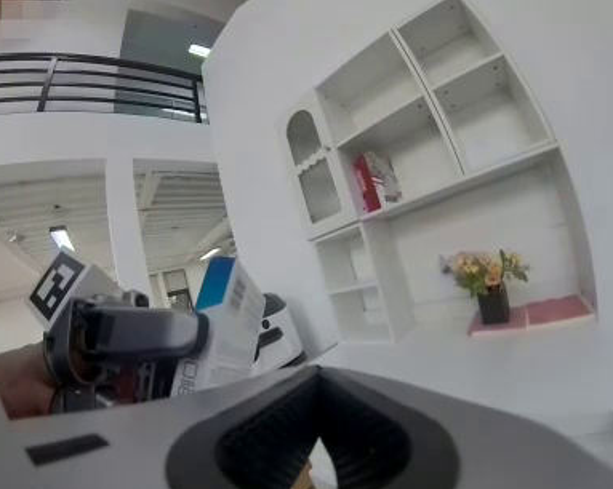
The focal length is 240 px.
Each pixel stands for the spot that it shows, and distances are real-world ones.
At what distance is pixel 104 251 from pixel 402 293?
481.5 cm

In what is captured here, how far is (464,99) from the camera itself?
0.711 m

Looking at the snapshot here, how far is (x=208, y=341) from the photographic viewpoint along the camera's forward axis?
0.470 ft

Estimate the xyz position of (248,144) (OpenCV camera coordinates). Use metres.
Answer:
(-0.444, -0.760, 1.769)

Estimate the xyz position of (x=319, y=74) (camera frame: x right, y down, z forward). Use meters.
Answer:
(0.057, -0.965, 1.215)

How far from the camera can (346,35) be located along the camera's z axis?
41.33 inches

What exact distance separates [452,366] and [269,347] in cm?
92.1

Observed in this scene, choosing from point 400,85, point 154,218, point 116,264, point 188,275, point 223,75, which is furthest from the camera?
point 188,275

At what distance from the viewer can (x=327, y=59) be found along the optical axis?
1.160 metres

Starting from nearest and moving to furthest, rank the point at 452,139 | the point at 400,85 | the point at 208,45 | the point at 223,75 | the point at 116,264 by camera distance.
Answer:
the point at 452,139, the point at 400,85, the point at 116,264, the point at 223,75, the point at 208,45

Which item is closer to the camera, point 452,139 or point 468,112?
point 452,139

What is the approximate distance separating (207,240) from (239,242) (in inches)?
146.16

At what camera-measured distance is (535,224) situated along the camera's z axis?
64.8 cm

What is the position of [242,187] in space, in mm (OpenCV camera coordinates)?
(-512, -452, 1896)

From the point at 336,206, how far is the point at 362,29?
0.953 metres

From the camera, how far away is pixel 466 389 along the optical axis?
444 millimetres

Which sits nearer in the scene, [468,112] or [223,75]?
[468,112]

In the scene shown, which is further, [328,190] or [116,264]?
[116,264]

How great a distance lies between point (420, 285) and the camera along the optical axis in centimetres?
99.6

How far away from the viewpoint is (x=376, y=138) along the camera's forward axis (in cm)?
92.7

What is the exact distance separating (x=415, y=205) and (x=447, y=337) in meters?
0.514

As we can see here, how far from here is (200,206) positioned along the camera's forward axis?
344.9 cm

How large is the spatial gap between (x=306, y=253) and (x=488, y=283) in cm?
103.3
